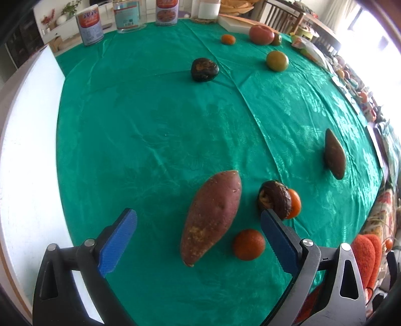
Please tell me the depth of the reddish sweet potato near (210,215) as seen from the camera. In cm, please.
~11.5 centimeters
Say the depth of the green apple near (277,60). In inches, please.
~9.0 inches
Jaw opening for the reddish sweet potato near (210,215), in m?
~0.037 meters
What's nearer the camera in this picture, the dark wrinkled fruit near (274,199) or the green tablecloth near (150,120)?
the dark wrinkled fruit
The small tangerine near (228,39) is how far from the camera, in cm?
~25.5 centimeters
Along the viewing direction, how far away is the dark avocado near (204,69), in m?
~0.189 meters
